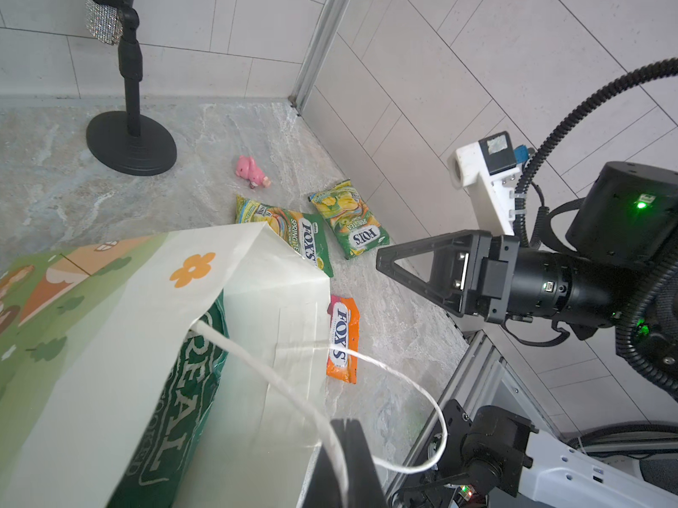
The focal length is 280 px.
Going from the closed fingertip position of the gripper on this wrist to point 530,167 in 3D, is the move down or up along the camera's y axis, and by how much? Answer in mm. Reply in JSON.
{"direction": "up", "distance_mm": 123}

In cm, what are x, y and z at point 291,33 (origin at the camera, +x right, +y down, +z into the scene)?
(-10.5, -45.1, 65.0)

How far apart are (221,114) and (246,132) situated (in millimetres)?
56

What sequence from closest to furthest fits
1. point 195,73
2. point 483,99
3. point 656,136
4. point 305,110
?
point 656,136, point 483,99, point 195,73, point 305,110

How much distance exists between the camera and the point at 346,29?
0.639 m

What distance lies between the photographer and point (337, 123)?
0.729 m

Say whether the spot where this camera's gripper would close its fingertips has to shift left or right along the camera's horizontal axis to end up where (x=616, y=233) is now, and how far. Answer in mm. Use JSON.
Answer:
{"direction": "right", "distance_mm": 212}

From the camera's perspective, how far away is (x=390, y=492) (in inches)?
15.23

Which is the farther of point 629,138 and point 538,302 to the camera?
point 629,138

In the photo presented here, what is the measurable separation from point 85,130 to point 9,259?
205 millimetres

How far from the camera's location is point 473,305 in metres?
0.236

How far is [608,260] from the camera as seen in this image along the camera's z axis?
0.223 metres

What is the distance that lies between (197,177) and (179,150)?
5.7cm

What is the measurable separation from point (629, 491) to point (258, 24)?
0.866 meters

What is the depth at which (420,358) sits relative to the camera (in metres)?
0.539

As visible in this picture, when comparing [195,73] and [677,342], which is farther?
[195,73]

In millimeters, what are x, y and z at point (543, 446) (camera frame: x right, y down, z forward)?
(250, 219, 330)

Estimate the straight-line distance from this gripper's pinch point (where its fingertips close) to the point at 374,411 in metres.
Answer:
0.393

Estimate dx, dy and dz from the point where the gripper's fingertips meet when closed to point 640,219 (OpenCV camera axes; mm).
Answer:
(218, -79, 114)

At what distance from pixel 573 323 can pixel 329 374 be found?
31.0 cm

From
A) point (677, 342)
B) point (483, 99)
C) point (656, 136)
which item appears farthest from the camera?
point (483, 99)

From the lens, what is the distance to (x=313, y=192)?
0.624m

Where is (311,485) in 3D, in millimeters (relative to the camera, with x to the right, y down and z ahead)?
(-6, 51, 64)

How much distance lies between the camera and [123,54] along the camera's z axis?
0.358 metres

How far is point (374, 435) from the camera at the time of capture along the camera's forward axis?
41.5cm

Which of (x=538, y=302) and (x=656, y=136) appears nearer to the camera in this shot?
(x=538, y=302)

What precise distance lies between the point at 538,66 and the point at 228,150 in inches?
21.55
